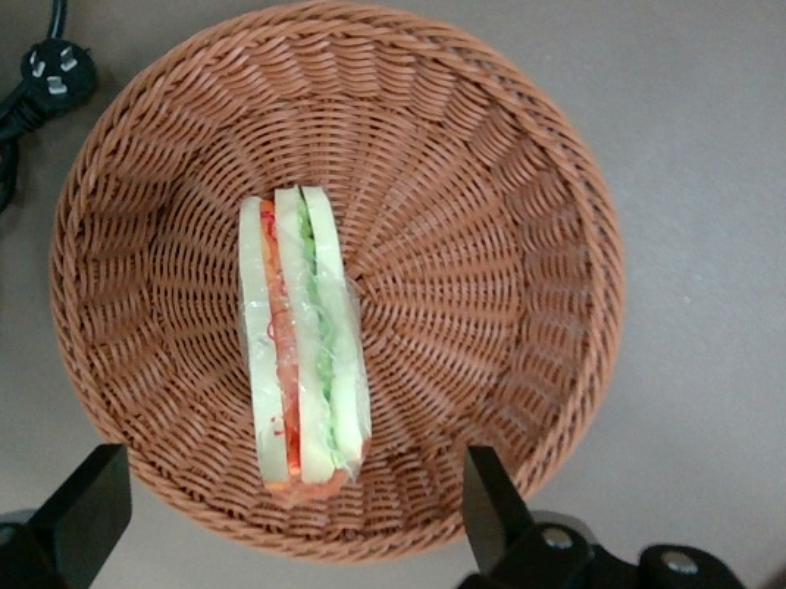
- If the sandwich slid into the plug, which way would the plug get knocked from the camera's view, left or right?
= left
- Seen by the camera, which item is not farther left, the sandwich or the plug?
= the sandwich
